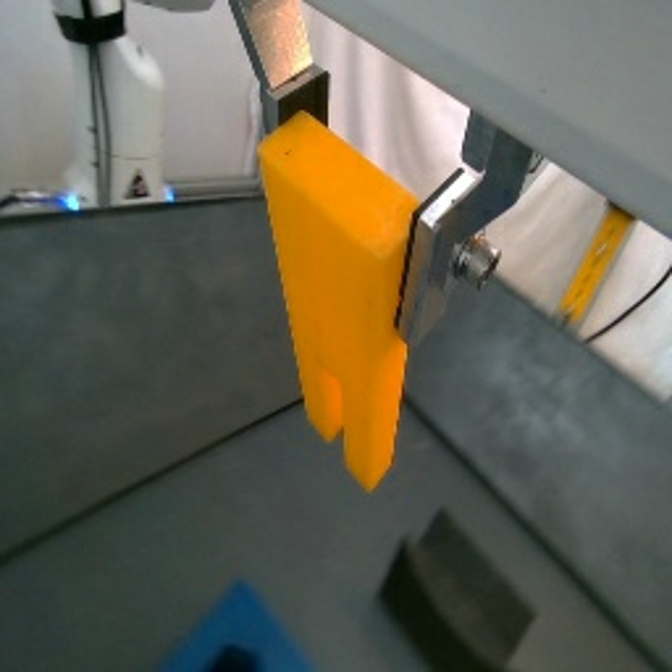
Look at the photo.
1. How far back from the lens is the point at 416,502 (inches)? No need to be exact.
20
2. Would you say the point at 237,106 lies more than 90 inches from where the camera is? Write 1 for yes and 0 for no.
0
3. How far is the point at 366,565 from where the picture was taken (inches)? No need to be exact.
17
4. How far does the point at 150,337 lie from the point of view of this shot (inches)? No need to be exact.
17
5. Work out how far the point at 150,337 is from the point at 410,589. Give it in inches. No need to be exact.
13
